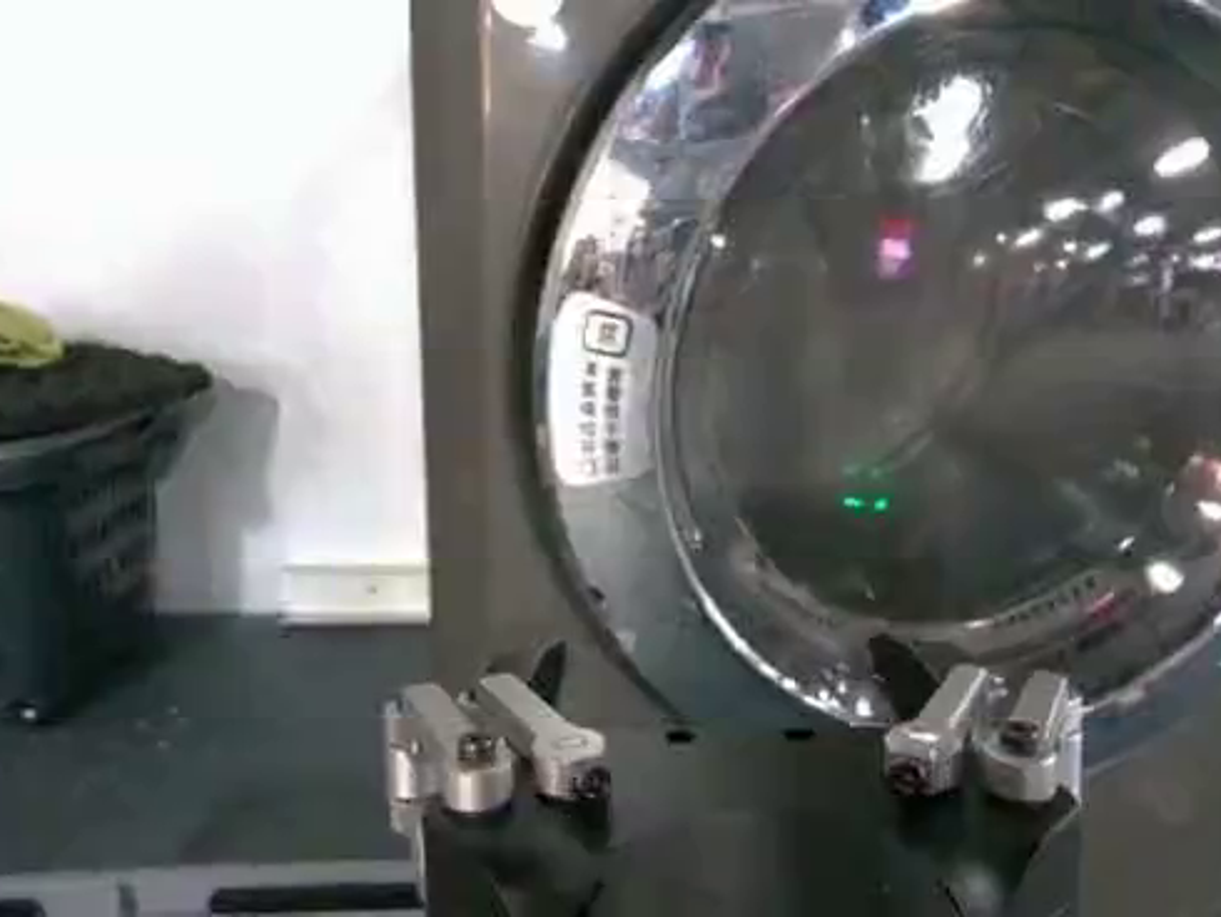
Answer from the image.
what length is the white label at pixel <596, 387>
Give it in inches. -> 3.7
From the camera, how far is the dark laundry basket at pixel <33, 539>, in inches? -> 34.3
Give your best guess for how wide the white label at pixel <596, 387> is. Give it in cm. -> 5.0
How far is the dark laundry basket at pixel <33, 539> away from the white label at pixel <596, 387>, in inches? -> 31.8
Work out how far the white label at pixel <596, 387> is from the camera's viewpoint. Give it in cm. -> 41.5
